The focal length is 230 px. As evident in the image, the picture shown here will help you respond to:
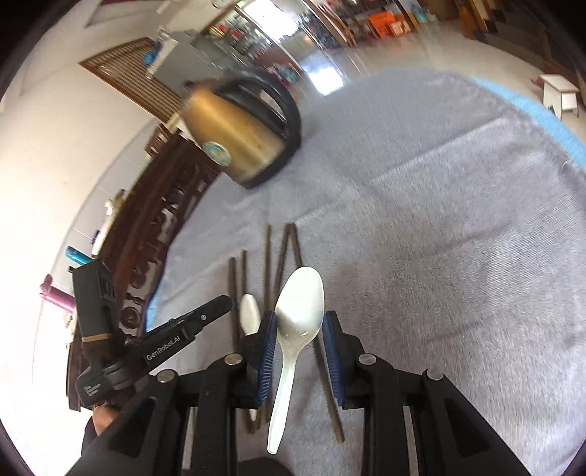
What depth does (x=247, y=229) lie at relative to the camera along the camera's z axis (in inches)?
13.45

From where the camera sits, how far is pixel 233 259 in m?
0.327

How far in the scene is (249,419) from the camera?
18.7 centimetres

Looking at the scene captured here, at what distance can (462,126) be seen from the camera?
17.2 centimetres

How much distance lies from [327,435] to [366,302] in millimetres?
118

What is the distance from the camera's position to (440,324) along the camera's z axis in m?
0.130

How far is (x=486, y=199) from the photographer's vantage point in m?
0.136

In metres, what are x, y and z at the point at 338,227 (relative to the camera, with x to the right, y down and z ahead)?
(0.043, -0.031, 0.229)

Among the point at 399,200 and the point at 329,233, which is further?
the point at 329,233

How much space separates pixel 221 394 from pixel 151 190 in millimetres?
727

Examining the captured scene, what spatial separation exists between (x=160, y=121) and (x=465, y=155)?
8.795 ft

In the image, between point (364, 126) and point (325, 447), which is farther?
point (364, 126)

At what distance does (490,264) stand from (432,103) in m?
0.241

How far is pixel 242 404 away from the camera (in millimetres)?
65

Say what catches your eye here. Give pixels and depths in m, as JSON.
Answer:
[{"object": "blue-grey tablecloth", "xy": [440, 219], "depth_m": 0.161}]

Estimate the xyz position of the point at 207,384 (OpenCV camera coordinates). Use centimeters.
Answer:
(-3.0, 4.2, 6.2)

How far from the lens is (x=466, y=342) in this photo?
0.368 feet

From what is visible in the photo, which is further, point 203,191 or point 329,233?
point 203,191
